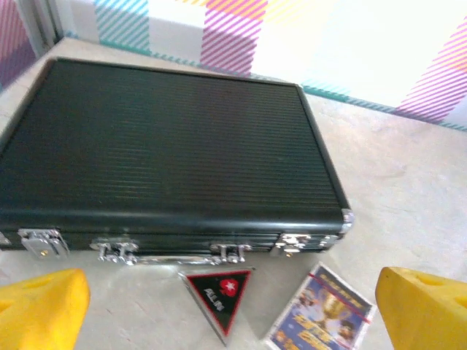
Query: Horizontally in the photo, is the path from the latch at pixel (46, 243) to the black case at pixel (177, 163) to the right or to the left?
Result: Right
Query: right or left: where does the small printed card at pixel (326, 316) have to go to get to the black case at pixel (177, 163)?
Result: Left
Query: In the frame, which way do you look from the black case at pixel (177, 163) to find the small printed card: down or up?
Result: Down
